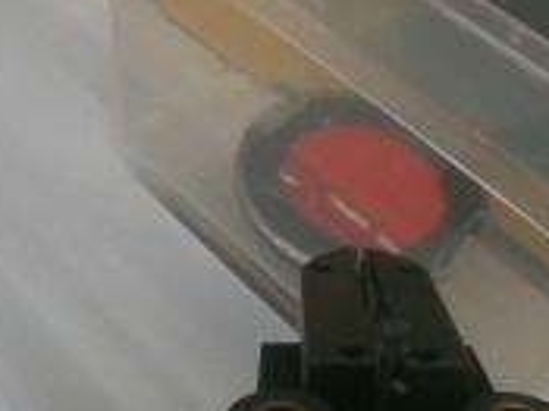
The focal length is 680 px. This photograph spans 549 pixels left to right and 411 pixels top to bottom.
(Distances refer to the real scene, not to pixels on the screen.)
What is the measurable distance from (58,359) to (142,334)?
2.0cm

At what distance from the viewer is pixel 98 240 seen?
180 millimetres

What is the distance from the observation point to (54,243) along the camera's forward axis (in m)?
0.177

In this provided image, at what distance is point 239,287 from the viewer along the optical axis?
17.7 cm

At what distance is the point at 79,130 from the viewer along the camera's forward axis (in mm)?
207

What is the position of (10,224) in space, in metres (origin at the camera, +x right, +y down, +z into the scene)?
(-0.068, 0.005, 0.178)

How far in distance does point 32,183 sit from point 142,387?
2.73 inches

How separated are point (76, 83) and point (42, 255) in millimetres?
71

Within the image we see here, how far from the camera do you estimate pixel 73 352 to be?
0.511ft

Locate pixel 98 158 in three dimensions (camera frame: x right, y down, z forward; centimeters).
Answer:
(-5.1, -1.3, 20.1)

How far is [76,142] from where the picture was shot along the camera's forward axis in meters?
0.204

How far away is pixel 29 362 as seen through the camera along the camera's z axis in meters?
0.152

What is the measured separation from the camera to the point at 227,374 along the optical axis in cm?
15.9

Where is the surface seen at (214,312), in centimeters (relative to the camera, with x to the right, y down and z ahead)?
(-1.5, 2.7, 17.1)

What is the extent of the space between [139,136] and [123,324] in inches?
2.35

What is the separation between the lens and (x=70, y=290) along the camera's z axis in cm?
16.8
